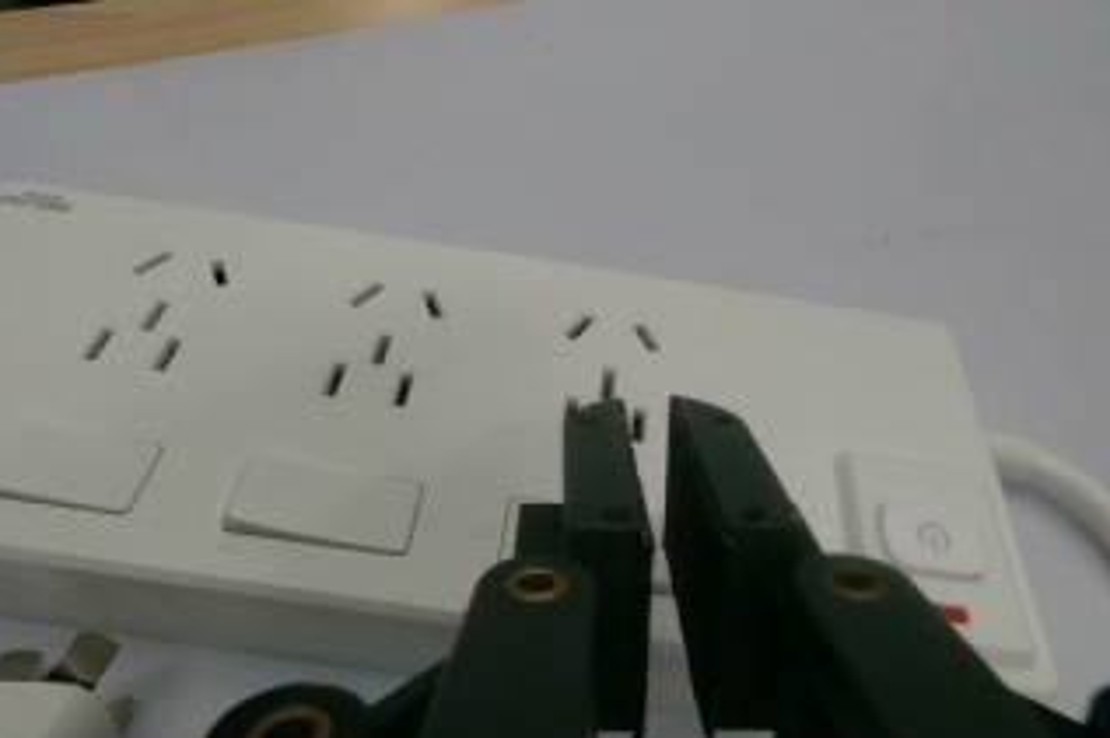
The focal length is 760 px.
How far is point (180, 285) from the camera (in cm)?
15.1
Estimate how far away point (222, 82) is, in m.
0.246
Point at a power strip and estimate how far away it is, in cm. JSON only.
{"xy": [194, 417], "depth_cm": 13.1}
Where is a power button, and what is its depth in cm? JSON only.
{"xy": [929, 533], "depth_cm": 13.1}
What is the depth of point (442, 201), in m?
0.219
